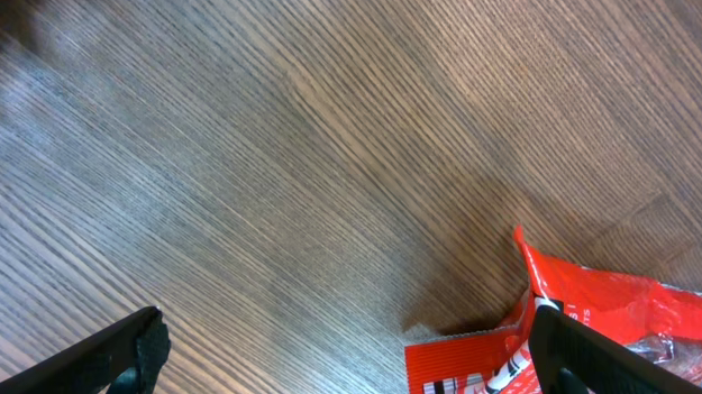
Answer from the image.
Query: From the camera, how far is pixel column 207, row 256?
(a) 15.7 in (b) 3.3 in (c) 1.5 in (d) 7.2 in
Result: d
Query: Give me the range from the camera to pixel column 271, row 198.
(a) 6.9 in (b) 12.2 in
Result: a
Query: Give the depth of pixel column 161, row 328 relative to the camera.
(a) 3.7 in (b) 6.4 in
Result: a
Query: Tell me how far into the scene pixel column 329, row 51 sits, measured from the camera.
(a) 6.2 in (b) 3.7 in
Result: a
